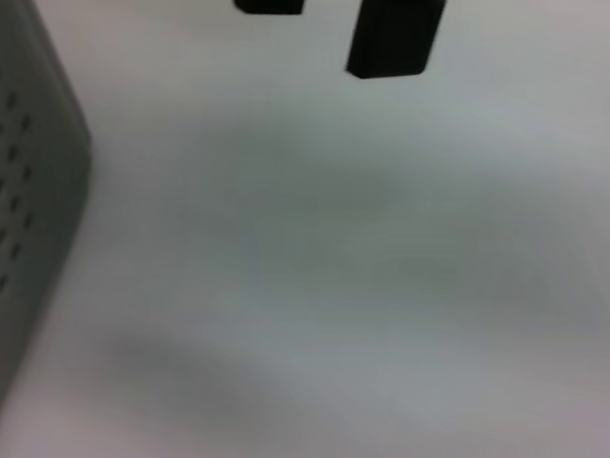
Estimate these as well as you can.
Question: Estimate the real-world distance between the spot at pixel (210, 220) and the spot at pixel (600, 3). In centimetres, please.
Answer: 18.5 centimetres

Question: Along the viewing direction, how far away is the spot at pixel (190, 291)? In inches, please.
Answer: 8.9 inches

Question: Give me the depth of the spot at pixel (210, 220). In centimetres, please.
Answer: 23.8 centimetres

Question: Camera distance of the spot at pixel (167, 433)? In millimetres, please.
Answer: 208 millimetres

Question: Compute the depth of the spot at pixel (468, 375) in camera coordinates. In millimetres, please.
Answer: 214 millimetres

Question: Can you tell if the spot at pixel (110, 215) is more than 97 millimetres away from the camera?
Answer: yes

